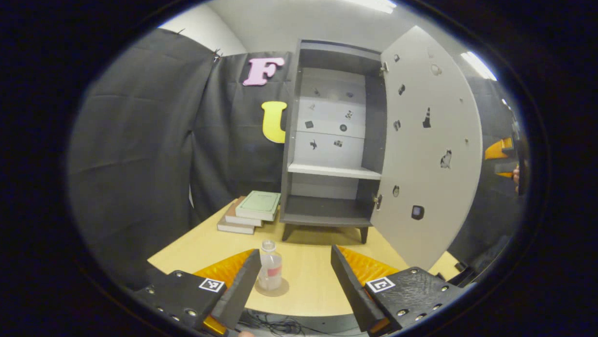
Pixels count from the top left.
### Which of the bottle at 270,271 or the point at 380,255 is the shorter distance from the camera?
the bottle at 270,271

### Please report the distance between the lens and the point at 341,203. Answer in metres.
0.734 m

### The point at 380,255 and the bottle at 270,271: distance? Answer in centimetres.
47.2 cm

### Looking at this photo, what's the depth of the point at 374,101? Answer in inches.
24.8 in

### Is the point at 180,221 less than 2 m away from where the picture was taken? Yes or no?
yes

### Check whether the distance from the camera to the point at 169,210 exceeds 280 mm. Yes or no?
yes

